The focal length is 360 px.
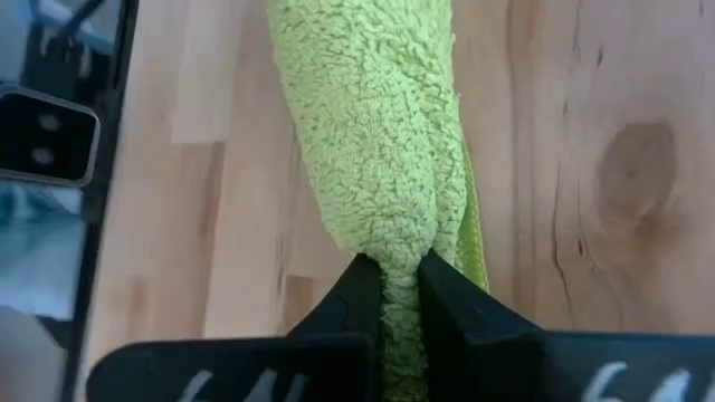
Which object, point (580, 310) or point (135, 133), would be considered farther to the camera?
point (135, 133)

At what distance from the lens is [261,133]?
141 millimetres

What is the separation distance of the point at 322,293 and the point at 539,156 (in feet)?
0.259

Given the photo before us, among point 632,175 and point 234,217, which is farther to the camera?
point 234,217

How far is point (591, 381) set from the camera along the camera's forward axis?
0.036m

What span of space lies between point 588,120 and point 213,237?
0.135 metres

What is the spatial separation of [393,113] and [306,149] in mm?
26

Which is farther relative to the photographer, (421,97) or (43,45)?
(43,45)

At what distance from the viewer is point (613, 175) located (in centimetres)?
8.8

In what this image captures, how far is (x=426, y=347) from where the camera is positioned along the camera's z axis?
0.078 metres

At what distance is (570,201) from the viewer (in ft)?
0.303

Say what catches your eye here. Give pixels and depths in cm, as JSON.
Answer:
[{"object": "lime-green towel", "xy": [374, 123], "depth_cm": 9.6}]

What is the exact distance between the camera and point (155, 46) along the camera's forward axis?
0.580 ft

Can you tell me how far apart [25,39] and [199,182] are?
0.427ft

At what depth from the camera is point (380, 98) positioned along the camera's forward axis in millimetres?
97

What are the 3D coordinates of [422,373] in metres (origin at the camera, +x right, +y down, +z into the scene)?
(0.014, 0.038, 0.081)

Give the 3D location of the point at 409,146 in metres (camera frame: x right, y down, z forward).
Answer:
(0.013, -0.015, 0.096)

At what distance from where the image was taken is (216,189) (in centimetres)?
14.9
